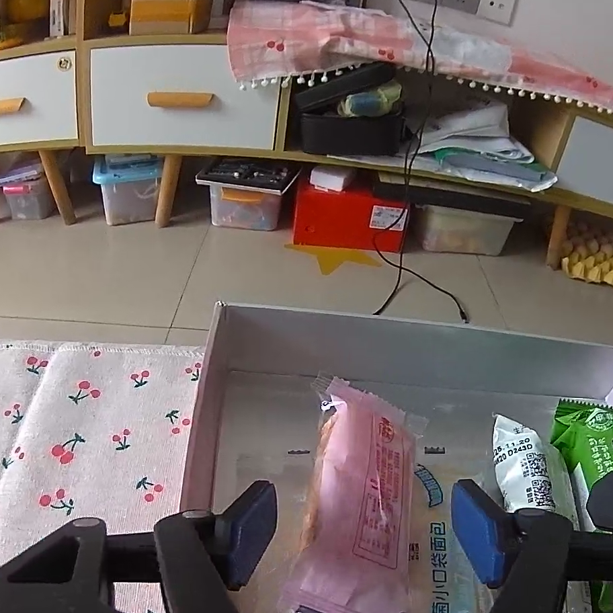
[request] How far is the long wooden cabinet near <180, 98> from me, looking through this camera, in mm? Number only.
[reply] 734
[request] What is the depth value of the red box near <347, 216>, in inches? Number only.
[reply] 37.0
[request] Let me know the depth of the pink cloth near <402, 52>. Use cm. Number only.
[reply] 73.0
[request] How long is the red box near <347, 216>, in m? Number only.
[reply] 0.223
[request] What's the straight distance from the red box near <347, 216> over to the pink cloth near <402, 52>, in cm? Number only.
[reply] 33.7
